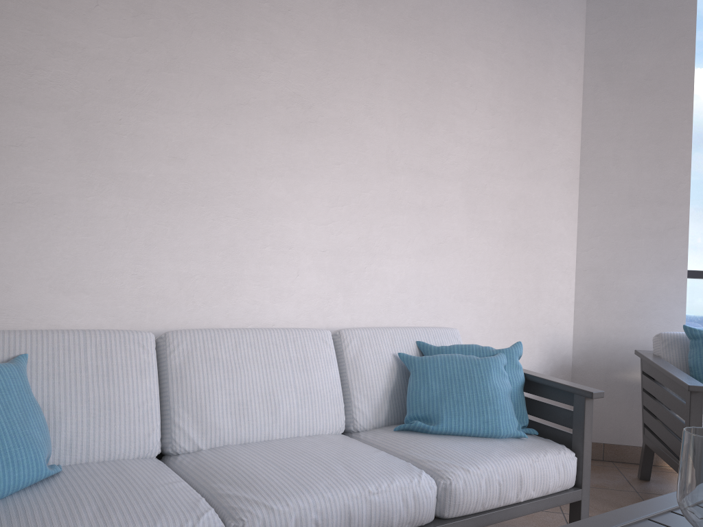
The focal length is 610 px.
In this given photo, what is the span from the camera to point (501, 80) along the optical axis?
311 centimetres

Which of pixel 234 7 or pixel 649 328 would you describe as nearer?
pixel 234 7

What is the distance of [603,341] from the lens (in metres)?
3.43

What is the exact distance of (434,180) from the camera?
2857 mm

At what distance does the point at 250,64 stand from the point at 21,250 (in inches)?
41.5

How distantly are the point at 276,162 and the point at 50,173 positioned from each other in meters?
0.81

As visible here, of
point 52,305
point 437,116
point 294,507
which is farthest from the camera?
point 437,116

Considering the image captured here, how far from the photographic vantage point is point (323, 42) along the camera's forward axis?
2.50m

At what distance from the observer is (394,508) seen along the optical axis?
66.5 inches

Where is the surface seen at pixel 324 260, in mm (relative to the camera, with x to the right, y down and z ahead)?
(-112, -13, 2518)

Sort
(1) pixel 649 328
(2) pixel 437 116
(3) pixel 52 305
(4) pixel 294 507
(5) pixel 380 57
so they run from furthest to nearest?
1. (1) pixel 649 328
2. (2) pixel 437 116
3. (5) pixel 380 57
4. (3) pixel 52 305
5. (4) pixel 294 507

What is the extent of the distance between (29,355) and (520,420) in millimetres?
1681

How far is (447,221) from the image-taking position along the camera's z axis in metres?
2.91

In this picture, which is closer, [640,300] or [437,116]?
[437,116]

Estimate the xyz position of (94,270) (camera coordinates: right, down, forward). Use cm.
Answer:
(-85, 2, 201)

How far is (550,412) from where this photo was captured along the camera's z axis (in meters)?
2.35

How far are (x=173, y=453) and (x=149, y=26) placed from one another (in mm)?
1432

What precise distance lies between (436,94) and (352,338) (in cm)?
126

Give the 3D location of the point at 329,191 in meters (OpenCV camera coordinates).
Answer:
(-0.09, -0.30, 2.53)

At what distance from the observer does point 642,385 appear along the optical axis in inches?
123

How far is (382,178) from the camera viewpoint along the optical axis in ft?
8.81

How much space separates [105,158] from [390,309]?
133cm

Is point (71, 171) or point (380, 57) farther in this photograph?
point (380, 57)
